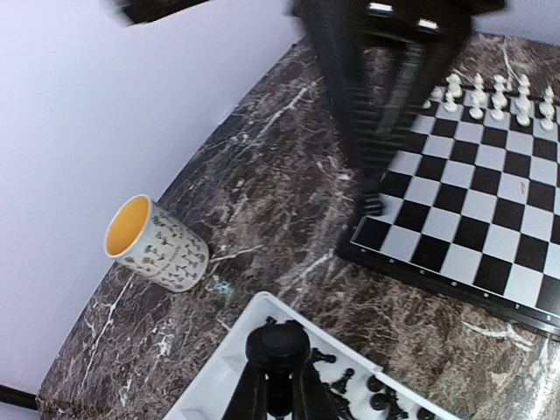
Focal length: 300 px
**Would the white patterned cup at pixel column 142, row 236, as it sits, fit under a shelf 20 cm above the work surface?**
yes

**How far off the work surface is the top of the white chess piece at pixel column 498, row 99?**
It reaches 4.9 cm.

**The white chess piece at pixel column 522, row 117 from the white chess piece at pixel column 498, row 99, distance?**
About 4.1 cm, straight-line.

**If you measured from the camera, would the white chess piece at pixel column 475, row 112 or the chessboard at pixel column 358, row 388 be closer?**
the chessboard

